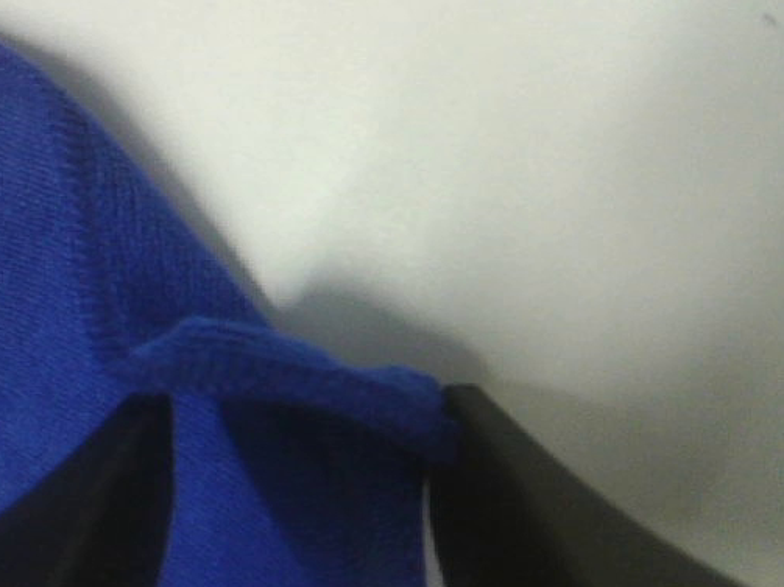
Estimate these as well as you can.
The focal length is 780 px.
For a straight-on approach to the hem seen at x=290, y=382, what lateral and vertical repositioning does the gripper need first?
2 mm to the left, then 13 mm up
